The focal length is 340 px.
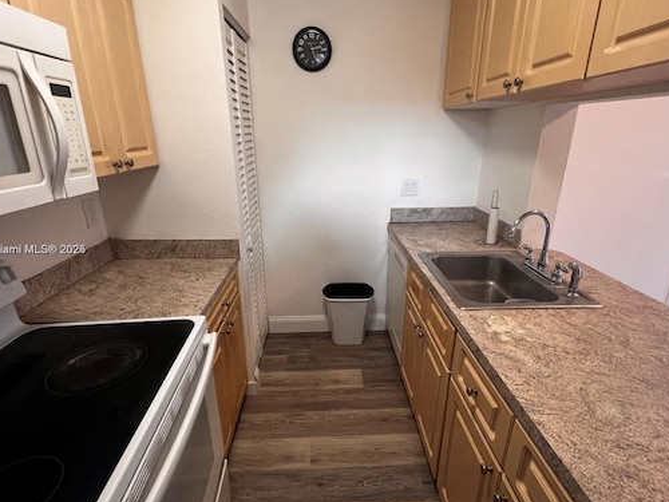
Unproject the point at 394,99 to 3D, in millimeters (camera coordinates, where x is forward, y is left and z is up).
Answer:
(2258, -396, 998)

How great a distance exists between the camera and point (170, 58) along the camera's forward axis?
1.52 m

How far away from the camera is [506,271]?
1754mm

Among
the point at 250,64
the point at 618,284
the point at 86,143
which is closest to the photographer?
the point at 86,143

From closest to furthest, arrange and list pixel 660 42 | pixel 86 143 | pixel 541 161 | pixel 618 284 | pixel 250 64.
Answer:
pixel 660 42, pixel 86 143, pixel 618 284, pixel 541 161, pixel 250 64

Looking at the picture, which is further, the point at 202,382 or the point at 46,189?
the point at 202,382

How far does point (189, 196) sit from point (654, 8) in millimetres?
1768

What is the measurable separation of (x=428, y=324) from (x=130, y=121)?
1.53 metres

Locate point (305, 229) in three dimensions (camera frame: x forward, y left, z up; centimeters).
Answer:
(251, 21, 16)

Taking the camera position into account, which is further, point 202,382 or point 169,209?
point 169,209

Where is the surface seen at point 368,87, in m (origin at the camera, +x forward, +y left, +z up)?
(2.24, -0.23, 1.06)

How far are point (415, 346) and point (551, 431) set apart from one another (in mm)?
1117

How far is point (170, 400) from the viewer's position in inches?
34.9

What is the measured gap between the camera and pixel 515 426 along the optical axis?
82 cm

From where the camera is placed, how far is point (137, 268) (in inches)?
66.7

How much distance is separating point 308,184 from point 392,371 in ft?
4.62

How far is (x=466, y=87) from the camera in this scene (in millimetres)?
1848

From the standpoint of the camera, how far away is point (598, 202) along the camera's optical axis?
1.73 meters

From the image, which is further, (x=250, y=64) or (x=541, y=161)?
(x=250, y=64)

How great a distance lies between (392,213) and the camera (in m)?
2.48

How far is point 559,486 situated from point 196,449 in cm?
96

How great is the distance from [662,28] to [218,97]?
1.52m

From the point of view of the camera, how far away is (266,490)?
1.58 metres
